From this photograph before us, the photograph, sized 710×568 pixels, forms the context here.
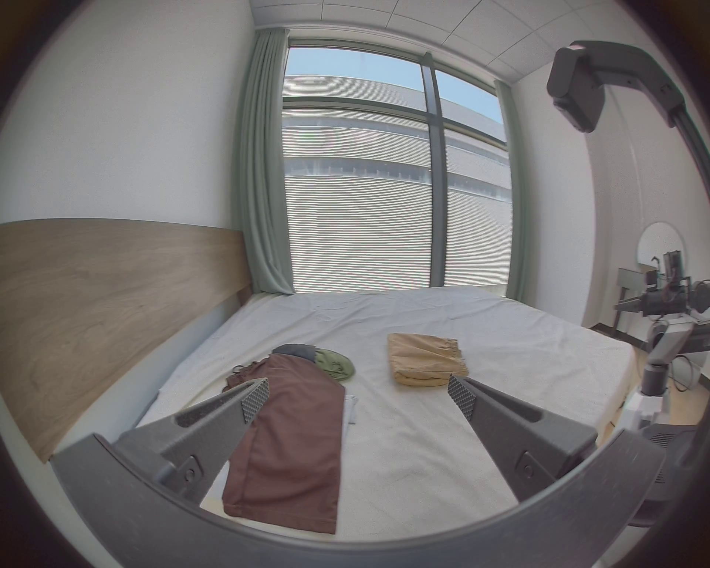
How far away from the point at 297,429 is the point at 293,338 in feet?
1.453

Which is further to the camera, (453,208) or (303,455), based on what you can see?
(453,208)

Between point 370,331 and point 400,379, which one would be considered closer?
point 400,379

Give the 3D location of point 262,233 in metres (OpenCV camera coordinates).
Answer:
(-0.643, -0.353, 1.224)

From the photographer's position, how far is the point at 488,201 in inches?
64.21

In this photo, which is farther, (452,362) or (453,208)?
(453,208)

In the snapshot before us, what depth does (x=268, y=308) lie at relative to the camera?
1064mm

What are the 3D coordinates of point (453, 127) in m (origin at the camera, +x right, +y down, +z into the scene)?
(1.004, -1.614, 1.478)

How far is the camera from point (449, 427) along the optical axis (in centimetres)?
34.0

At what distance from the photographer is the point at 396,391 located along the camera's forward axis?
1.546ft

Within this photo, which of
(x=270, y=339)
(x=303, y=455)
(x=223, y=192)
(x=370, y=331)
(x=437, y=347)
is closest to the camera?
(x=303, y=455)

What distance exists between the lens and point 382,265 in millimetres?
1633

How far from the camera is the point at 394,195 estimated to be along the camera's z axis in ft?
5.105

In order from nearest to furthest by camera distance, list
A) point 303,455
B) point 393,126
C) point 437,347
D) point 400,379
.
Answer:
point 303,455
point 400,379
point 437,347
point 393,126

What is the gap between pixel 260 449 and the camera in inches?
9.96

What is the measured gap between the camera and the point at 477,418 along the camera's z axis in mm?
63

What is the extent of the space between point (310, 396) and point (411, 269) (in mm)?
1490

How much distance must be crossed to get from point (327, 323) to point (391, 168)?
56.30 inches

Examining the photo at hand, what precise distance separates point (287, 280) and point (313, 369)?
1.030 m

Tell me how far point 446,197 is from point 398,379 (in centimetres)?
162.2

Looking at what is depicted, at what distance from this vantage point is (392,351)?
1.966 feet

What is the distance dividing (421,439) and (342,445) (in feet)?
0.536

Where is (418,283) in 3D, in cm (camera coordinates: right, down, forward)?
(59.3, -0.9, 173.3)
